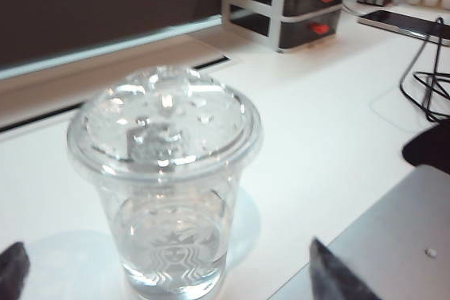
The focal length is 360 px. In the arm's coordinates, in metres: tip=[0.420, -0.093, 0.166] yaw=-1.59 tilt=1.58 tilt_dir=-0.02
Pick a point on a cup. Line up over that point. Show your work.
Cup: pixel (164, 142)
Going straight down, the gripper lands: below the image
Gap right in the image: about -0.009 m
Gap up in the image: about 0.070 m
Image right, in the arm's axes = (cos(yaw), sin(yaw)) = (cos(-1.59), sin(-1.59)) = (-0.019, -1.000)
Image up, in the arm's axes = (-sin(yaw), cos(yaw)) = (1.000, -0.019)
Move = gap right * image right + gap up * image up = -0.009 * (-0.019, -1.000) + 0.070 * (1.000, -0.019) = (0.070, 0.008) m
New position = tip + move = (0.420, -0.093) + (0.070, 0.008) = (0.490, -0.085) m
Distance to move = sqrt(0.070^2 + 0.008^2) = 0.070 m
Lined up before moving (within 0.02 m)? 0.070 >= 0.02, so no
